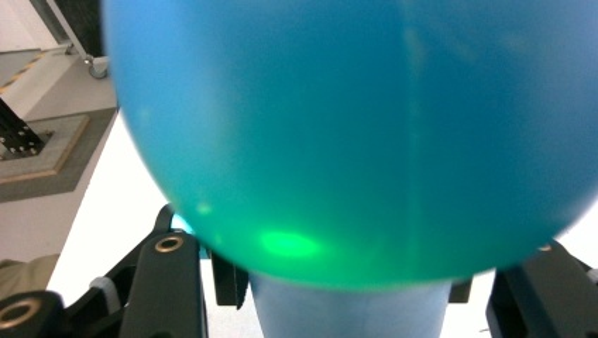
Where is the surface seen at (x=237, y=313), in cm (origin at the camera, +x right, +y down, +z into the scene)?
(-3.1, 7.5, 15.8)

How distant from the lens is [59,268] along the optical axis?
0.188 metres

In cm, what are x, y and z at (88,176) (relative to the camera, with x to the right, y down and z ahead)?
(-89.1, 3.6, 129.1)

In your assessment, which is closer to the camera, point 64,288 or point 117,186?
point 64,288

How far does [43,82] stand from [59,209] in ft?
4.349

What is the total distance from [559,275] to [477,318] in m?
0.095

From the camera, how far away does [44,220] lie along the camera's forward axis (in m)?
1.134

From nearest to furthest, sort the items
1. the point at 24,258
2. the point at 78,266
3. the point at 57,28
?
1. the point at 78,266
2. the point at 24,258
3. the point at 57,28

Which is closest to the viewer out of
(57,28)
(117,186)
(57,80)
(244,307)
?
(244,307)

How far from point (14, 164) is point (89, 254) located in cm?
161.1

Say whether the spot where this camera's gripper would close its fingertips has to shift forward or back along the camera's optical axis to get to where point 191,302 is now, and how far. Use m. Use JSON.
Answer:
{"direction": "back", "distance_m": 0.056}

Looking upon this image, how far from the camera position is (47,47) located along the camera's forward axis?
95.02 inches

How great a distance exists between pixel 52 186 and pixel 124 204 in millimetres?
1371

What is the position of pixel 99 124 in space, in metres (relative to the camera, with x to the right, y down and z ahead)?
(-1.026, -0.226, 1.571)

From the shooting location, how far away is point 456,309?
14.4 cm

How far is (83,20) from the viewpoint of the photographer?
5.335 feet

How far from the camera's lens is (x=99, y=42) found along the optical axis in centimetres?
172.9

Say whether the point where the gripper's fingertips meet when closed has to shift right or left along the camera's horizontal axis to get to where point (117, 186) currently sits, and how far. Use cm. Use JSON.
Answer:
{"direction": "left", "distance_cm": 14.9}

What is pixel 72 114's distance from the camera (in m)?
1.634

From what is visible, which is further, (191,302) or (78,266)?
(78,266)

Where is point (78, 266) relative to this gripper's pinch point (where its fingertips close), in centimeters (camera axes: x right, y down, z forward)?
(-14.5, 5.4, 7.5)

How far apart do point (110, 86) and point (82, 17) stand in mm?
388

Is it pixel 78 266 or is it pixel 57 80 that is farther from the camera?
pixel 57 80

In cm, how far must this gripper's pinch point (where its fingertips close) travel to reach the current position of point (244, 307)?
9.0

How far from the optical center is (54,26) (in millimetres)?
2317

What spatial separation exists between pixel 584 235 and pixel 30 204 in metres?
1.595

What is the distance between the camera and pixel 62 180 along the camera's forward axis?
1284 millimetres
